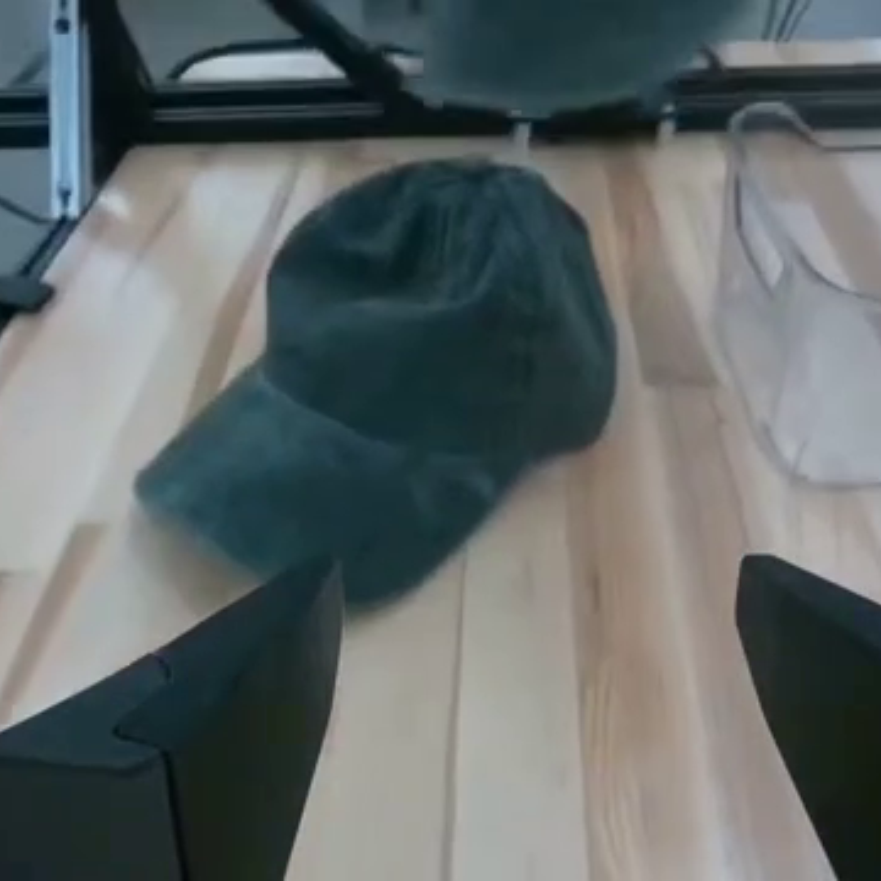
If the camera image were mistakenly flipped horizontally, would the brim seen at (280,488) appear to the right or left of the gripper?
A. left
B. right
B. right
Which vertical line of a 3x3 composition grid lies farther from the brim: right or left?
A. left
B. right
B. right
